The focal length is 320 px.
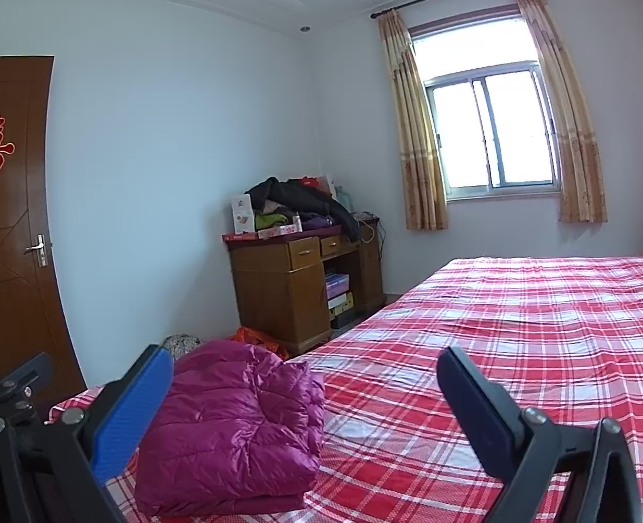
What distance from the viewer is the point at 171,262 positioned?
1797 millimetres

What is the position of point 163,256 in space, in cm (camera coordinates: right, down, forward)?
(-96.2, -3.0, 175.6)

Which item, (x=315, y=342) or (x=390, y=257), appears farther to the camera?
(x=390, y=257)

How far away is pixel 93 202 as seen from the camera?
1401 millimetres

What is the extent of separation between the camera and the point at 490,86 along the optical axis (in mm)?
1872

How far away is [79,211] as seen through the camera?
1.340m

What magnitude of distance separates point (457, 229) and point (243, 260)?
5.181 ft

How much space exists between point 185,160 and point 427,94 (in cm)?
191.7

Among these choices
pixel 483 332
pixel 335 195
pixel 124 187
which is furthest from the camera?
pixel 335 195

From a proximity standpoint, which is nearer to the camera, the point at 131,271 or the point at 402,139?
the point at 131,271

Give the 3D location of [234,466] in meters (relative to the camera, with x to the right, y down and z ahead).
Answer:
(-0.075, 0.184, 0.231)

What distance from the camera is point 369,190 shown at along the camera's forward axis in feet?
8.541

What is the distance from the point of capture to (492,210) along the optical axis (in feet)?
6.706

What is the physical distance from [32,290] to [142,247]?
2.416 feet

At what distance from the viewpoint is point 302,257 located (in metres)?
1.896

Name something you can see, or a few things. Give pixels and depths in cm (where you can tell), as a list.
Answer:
- wooden desk (301,291): 189.0 cm
- bed (545,318): 63.5 cm
- curtained window (493,130)

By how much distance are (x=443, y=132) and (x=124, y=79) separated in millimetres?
2319

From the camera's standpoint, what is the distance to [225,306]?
2090 mm
